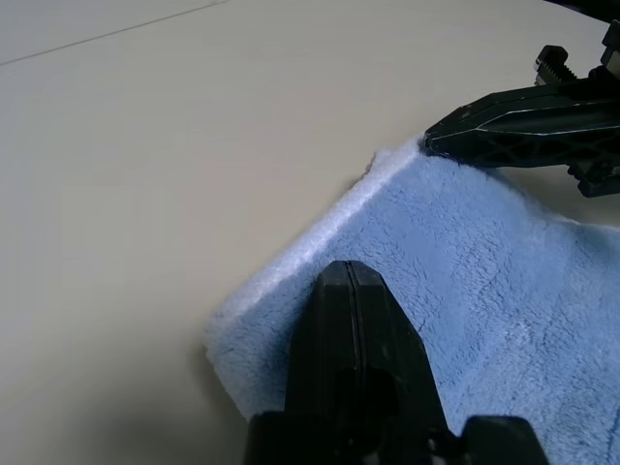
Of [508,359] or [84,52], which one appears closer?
[508,359]

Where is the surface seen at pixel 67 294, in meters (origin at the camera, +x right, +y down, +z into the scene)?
(-0.103, 0.025, 0.162)

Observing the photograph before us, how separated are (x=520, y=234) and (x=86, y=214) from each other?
0.675ft

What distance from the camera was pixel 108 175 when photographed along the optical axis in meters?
0.210

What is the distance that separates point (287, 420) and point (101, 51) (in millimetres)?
328

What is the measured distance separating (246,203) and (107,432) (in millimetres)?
121

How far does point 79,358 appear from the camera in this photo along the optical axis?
14.6cm

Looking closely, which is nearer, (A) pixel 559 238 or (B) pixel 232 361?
(B) pixel 232 361

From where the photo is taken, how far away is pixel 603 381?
0.137 meters

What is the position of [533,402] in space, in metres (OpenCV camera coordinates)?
(0.077, 0.057, 0.130)

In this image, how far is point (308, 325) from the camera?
94 millimetres

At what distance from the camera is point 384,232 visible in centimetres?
14.9

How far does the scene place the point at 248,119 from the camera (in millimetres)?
260

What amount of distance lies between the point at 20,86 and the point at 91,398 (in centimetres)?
22.4

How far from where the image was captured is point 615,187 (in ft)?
0.587

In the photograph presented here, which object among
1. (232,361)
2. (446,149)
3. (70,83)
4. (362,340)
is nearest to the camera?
(362,340)

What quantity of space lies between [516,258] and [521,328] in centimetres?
3.1

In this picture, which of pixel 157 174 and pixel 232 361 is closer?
pixel 232 361

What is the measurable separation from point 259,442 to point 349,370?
2.6cm

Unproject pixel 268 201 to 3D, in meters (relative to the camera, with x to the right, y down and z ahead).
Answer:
(-0.023, -0.019, 0.213)

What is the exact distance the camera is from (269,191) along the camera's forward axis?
0.218 meters

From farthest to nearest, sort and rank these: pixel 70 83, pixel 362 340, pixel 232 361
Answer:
pixel 70 83 > pixel 232 361 > pixel 362 340

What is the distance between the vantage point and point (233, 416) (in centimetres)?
14.0
